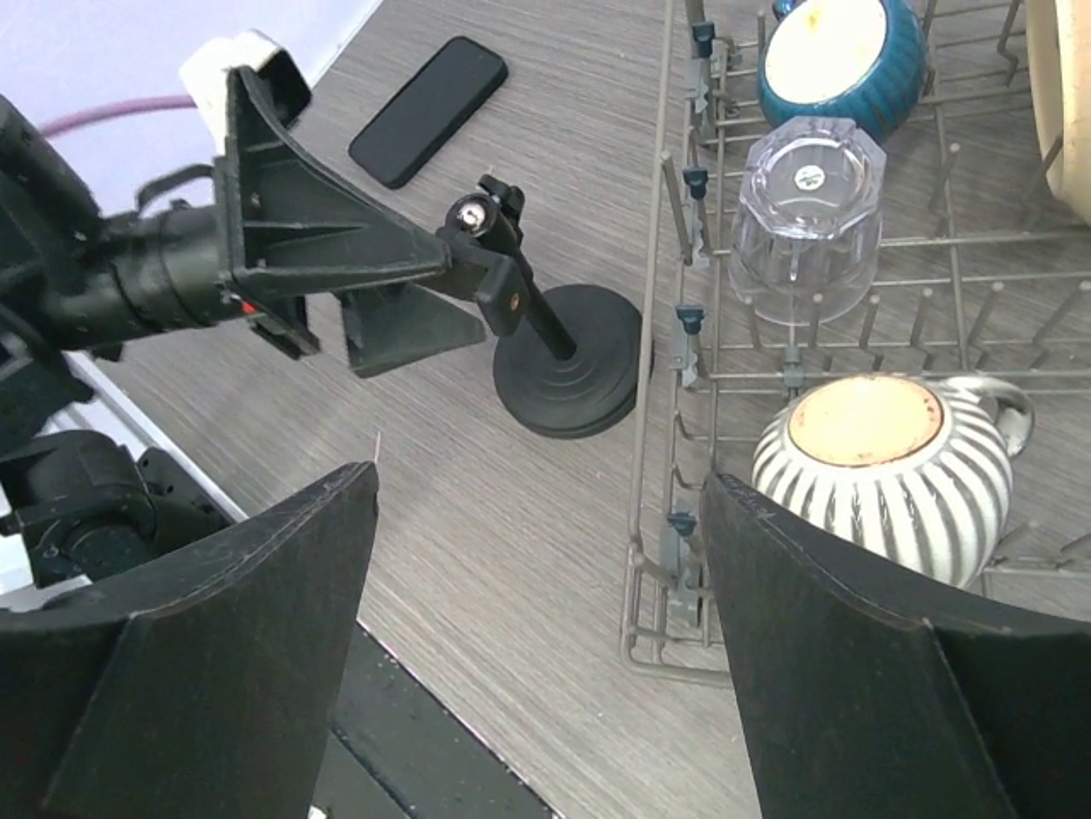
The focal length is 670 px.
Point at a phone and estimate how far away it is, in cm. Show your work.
Position in the image: (428, 113)
Opposite edges: (368, 173), (486, 49)
Span in the image = sqrt((486 - 368)^2 + (173 - 49)^2) = 171 px
Real span ≈ 15.2 cm
Depth = focal length * real span / span in the image = 670 * 15.2 / 171 = 59.6 cm
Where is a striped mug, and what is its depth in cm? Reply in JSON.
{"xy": [878, 451], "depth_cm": 25.8}
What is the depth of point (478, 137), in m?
0.56
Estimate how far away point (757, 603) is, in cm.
11.0
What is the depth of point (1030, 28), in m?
0.35
